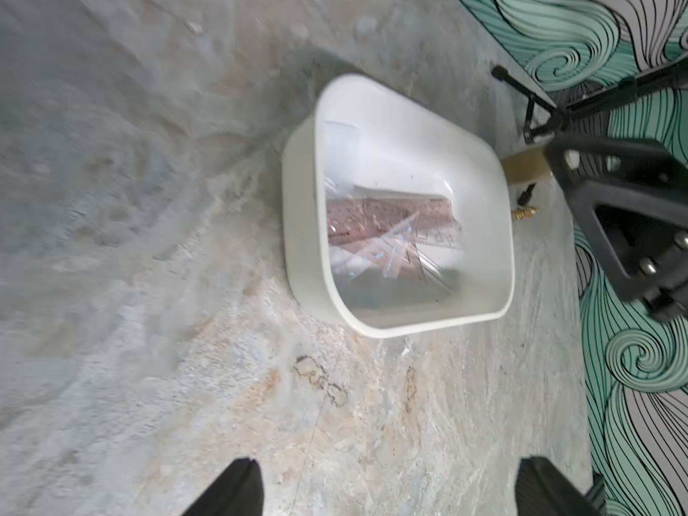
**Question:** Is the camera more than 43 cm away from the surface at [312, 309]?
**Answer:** no

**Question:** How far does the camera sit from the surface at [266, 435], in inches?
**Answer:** ~9.4 in

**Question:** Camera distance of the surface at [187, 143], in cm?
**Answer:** ~23.2 cm

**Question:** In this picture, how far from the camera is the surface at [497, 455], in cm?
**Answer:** ~41.4 cm

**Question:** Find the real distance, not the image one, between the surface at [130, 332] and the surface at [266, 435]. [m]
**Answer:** ~0.102 m

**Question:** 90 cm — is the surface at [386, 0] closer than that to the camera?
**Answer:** yes

